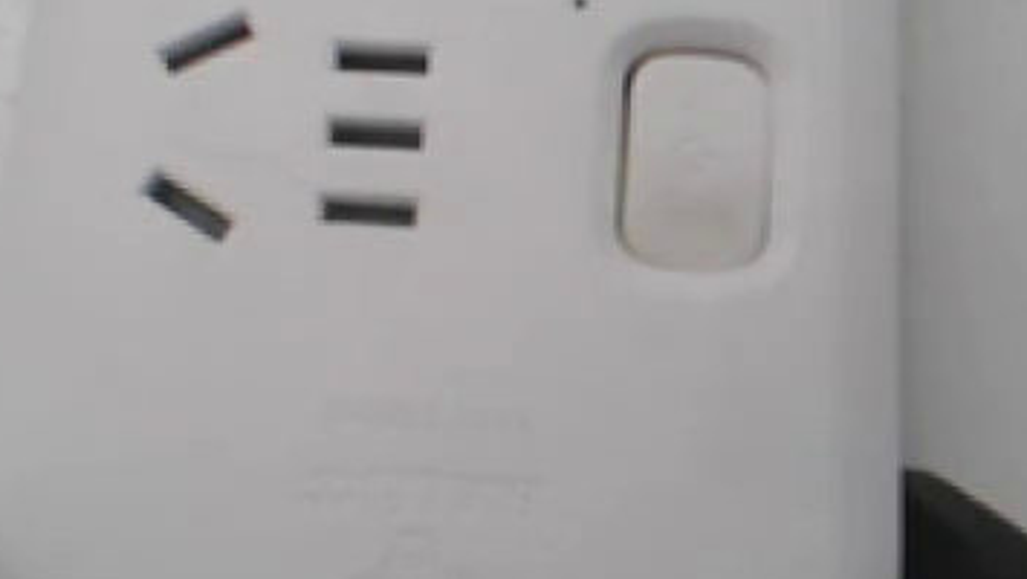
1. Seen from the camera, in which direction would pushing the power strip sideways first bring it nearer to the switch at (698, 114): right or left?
right
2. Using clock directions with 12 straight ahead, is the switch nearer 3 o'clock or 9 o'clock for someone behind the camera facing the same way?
3 o'clock
